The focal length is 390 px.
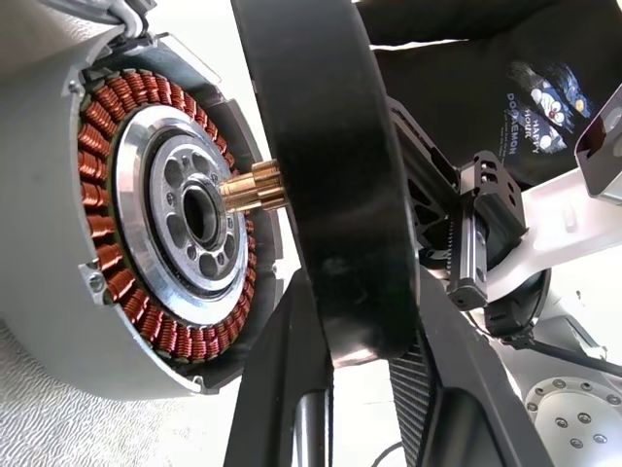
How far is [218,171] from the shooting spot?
0.444ft

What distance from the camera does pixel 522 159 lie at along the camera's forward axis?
1.724ft

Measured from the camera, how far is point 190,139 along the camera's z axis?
0.122 metres

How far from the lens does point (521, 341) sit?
0.648 ft

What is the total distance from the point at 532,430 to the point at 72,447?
0.363ft

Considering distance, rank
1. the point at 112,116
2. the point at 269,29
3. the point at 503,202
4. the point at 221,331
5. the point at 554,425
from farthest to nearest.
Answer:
the point at 554,425, the point at 503,202, the point at 221,331, the point at 112,116, the point at 269,29

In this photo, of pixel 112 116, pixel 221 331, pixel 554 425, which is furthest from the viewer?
pixel 554 425

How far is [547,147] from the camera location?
0.516m

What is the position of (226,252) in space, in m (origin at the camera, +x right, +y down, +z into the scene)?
(-0.028, 0.006, 0.131)

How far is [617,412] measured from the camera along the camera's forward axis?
0.191 m

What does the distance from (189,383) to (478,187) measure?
137mm

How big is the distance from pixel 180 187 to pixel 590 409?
0.778 feet

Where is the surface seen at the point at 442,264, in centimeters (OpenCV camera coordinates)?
(5.9, 1.2, 16.8)

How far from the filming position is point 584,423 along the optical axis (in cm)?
20.3

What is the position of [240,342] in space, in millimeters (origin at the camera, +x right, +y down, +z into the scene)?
(-25, 39, 138)

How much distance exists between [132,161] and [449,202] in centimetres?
13.2

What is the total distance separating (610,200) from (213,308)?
0.503 ft

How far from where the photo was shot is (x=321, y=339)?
66 mm

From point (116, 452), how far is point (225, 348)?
0.043 meters

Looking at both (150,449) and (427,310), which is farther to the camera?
(150,449)

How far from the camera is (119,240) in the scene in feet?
0.296

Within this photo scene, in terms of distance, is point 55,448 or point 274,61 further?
point 55,448

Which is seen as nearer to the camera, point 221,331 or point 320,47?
point 320,47
